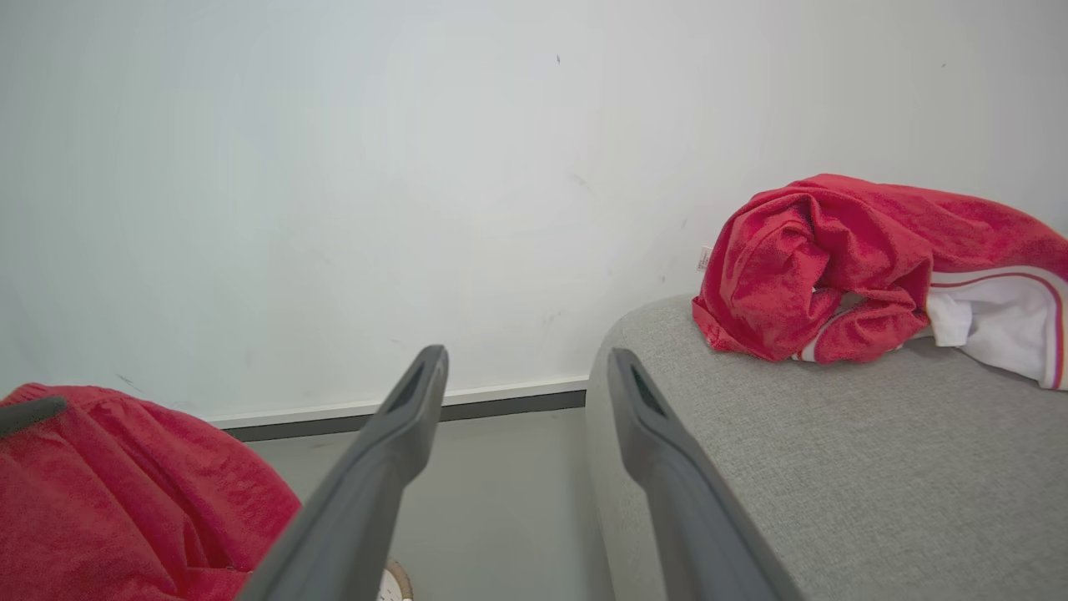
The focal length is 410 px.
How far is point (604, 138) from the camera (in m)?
0.58
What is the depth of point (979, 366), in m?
0.25
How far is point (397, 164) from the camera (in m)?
0.59
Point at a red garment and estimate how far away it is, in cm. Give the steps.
Position in the image: (836, 234)
Edges: (879, 356), (895, 185)
Span in the image = sqrt((895 - 879)^2 + (356 - 185)^2) = 172 px
Actual span: about 11.3 cm
Depth = focal length * actual span / span in the image = 410 * 11.3 / 172 = 26.9 cm
